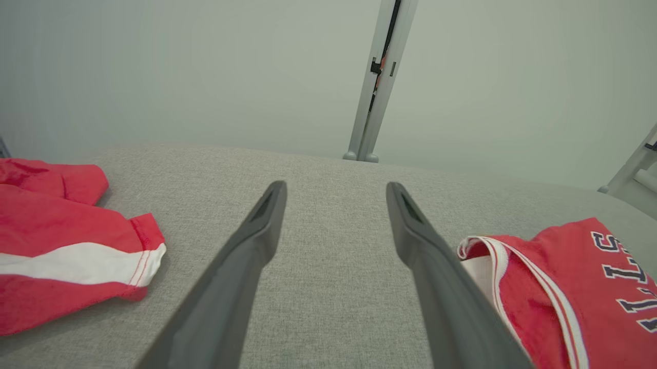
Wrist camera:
In this image, the depth of pixel <261, 167> is roughly 0.357 m.
Pixel <528, 162> has a depth from the camera of 0.813 m.
Relative to the camera, pixel <75, 326> sits at a depth of 0.158 m.
